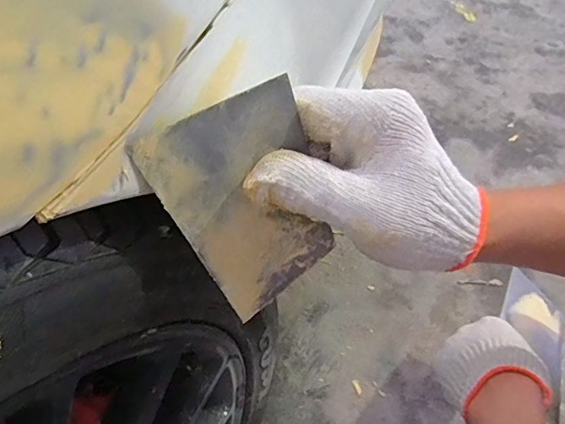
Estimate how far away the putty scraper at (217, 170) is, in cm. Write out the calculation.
Edge pixels: (182, 119), (272, 301)
Physical size ≈ 10.3 cm
Size in the image = √((272 - 182)² + (301 - 119)²) = 203 px
Focal length ≈ 460 px
Depth = focal length × physical size / size in the image = 460 × 10.3 / 203 = 23.3 cm
